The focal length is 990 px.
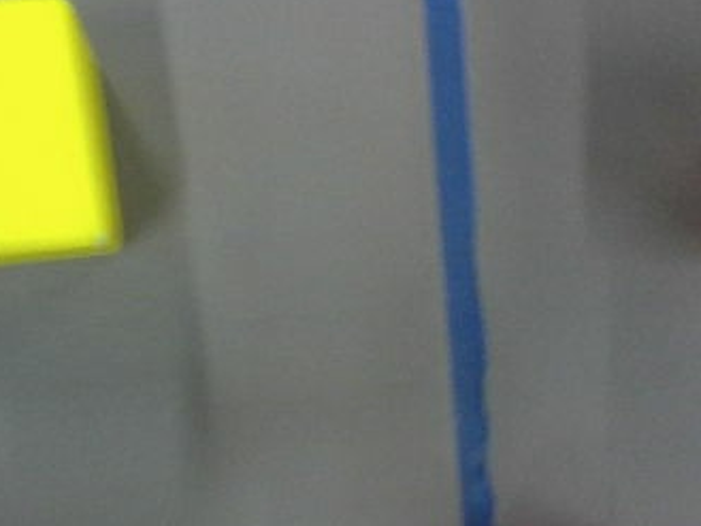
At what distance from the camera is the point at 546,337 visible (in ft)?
0.857

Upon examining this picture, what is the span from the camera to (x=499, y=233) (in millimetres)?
259

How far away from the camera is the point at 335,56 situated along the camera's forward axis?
0.252 metres

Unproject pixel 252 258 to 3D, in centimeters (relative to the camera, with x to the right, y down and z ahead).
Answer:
(-2.5, -0.1, 24.8)

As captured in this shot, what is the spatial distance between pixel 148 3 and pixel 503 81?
9.3cm

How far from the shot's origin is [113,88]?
0.242m

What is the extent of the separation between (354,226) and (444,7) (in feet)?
0.199

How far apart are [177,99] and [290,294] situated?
57 millimetres

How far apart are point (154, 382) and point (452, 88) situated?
0.107 meters

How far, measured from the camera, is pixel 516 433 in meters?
0.260

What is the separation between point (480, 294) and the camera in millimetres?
258

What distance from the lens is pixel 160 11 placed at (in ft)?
0.801

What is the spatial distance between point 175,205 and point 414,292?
0.065m

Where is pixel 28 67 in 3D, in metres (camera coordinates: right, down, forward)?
(-0.064, -0.039, 0.192)

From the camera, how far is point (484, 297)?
0.259 m

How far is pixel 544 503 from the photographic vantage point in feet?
0.857

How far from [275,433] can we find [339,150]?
7.4cm

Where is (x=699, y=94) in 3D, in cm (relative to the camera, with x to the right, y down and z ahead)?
(9.1, -4.4, 26.8)
